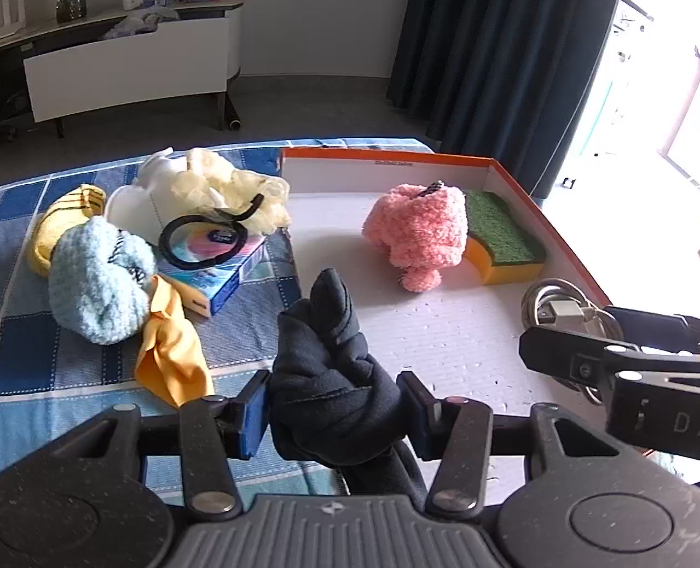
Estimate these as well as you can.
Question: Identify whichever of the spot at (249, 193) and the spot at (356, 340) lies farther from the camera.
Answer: The spot at (249, 193).

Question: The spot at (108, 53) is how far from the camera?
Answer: 82.7 cm.

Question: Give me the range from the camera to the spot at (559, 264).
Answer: 32.8 cm.

